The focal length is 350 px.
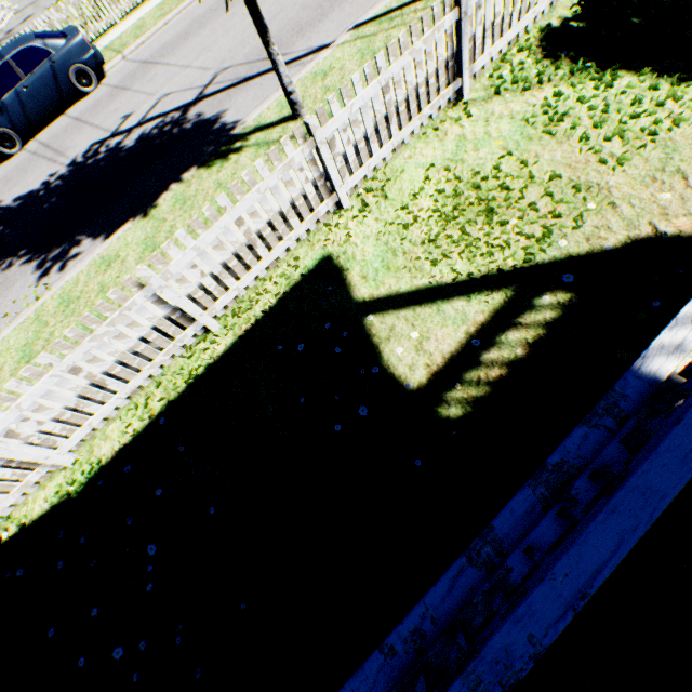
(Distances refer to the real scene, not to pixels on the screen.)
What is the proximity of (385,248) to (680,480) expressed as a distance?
12.6 feet

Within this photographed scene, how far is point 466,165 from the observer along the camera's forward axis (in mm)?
4605

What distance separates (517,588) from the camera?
184cm

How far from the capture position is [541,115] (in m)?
4.57

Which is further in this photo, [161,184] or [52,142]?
[52,142]

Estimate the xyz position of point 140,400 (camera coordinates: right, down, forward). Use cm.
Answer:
(-276, 73, 464)

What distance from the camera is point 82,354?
3.79 meters

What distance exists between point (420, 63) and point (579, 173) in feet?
7.97

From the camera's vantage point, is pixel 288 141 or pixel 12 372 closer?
pixel 288 141

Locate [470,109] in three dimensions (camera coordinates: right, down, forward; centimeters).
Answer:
(182, -345, 505)

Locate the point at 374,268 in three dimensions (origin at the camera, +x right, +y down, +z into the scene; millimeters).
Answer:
(360, -971, 4344)

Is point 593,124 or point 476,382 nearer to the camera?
point 476,382

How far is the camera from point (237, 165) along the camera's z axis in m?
6.21

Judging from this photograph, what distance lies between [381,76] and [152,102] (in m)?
7.97

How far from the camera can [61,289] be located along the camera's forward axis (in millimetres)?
6293

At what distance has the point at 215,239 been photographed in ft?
13.3

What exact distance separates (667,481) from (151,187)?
8.64 meters

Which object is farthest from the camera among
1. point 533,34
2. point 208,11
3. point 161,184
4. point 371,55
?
point 208,11

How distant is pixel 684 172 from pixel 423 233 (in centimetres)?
269

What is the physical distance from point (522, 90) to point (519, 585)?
5.91 m

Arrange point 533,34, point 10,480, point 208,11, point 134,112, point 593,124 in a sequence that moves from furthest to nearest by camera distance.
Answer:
point 208,11 → point 134,112 → point 533,34 → point 10,480 → point 593,124

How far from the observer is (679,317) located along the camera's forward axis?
208 centimetres

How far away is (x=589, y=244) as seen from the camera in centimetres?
359
